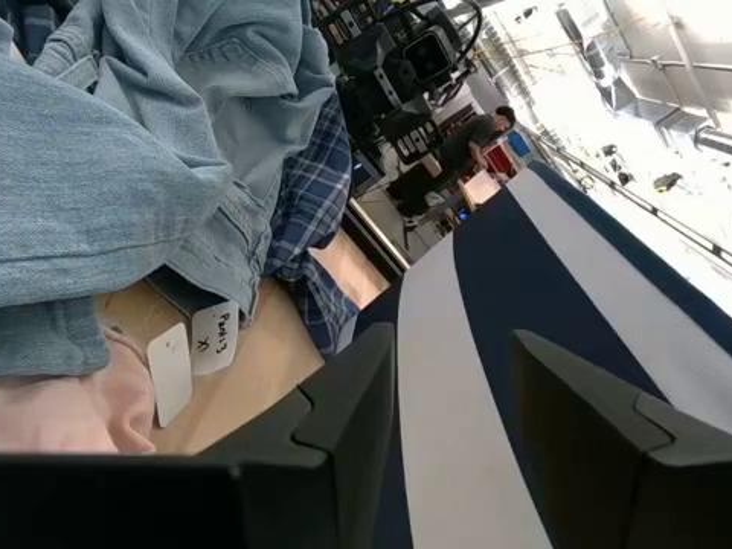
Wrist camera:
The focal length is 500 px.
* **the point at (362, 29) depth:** 21.5 in
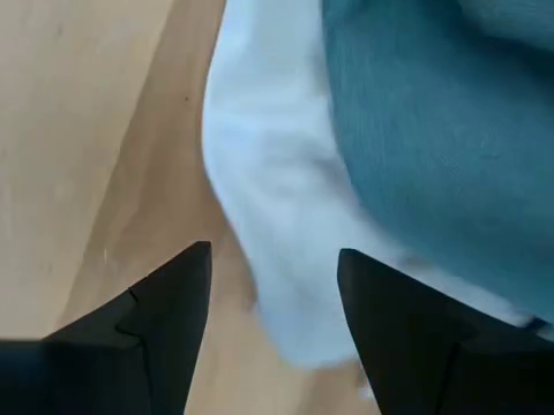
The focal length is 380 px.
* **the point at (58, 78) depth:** 4.3 in
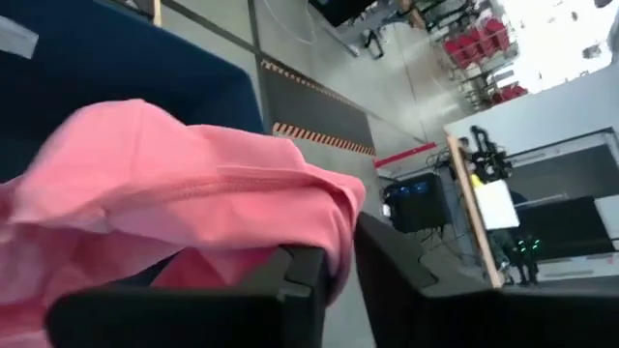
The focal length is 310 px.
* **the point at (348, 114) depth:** 103.4 in
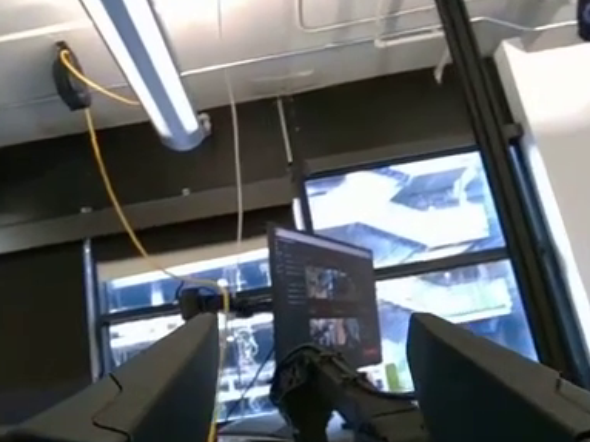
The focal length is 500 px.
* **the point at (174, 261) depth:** 121.0 in
